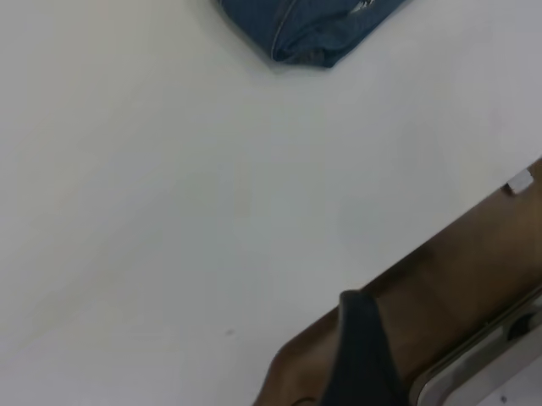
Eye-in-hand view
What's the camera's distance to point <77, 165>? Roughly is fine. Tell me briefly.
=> From where the picture was taken, point <77, 165> is about 0.49 m away.
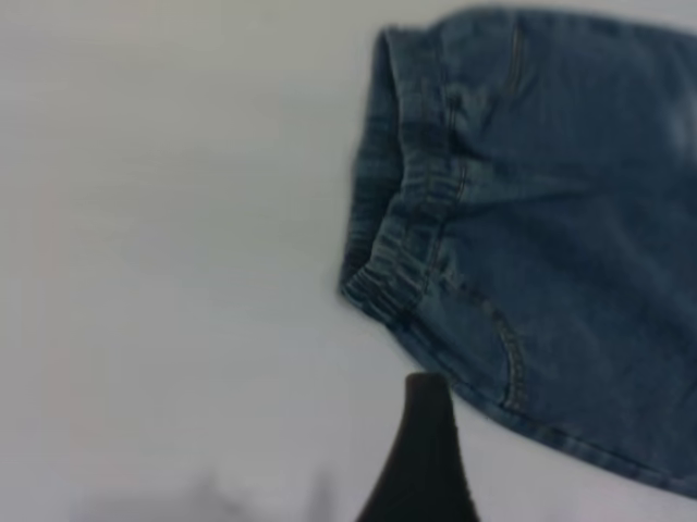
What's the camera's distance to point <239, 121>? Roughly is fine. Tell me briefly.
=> From where the picture was taken, point <239, 121> is about 0.49 m away.
